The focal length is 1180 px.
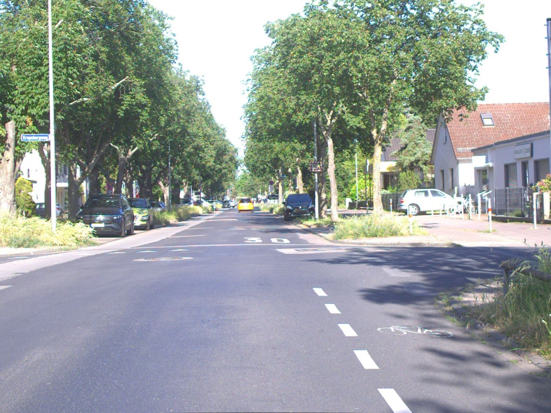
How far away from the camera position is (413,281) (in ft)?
58.8

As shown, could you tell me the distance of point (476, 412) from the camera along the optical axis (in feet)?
26.4

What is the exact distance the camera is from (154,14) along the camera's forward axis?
4672 cm

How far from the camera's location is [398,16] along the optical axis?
34.8m

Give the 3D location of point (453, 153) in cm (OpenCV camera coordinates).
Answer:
(1110, -328, 7387)

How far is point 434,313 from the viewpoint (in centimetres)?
1419

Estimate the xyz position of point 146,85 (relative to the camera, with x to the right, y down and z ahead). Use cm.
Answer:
(-527, -490, 4804)

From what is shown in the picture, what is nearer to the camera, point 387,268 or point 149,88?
point 387,268

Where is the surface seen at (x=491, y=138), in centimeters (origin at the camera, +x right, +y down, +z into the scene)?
(1258, -395, 6883)

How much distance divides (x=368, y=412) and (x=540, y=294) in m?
5.01

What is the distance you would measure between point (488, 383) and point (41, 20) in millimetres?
33635

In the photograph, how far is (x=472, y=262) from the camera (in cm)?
2093

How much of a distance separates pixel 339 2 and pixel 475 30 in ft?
15.9

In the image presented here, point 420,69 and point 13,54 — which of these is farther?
point 13,54

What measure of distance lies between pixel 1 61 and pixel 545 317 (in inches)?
1102

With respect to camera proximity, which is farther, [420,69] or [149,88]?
[149,88]

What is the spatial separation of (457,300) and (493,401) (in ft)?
22.7

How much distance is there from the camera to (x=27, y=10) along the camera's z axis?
46.7m

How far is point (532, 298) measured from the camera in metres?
12.6

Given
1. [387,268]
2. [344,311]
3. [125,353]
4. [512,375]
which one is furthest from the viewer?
[387,268]

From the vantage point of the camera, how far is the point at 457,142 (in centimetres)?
7173

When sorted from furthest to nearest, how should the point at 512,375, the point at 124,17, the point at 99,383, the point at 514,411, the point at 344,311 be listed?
the point at 124,17 → the point at 344,311 → the point at 512,375 → the point at 99,383 → the point at 514,411

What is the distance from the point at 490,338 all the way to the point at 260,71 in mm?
50417
